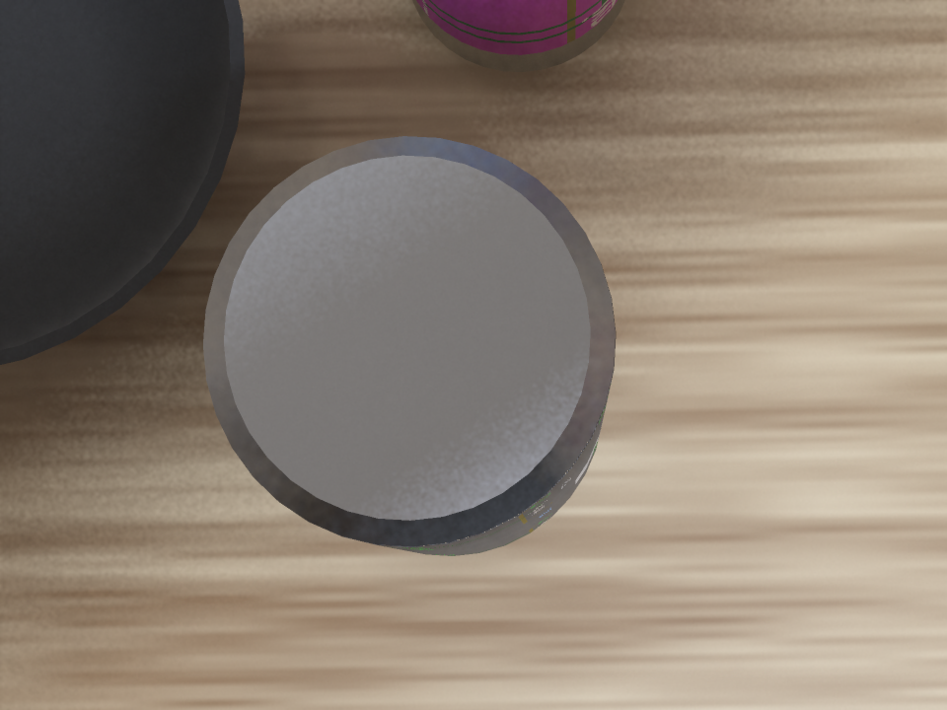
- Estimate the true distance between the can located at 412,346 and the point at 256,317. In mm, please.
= 25
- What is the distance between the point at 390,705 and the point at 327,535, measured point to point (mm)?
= 39
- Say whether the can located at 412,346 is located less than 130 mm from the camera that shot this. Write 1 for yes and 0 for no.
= 0
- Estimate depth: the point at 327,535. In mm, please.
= 440
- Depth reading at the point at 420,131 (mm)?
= 449
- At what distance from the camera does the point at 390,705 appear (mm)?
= 435
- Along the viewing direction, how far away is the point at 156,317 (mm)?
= 447
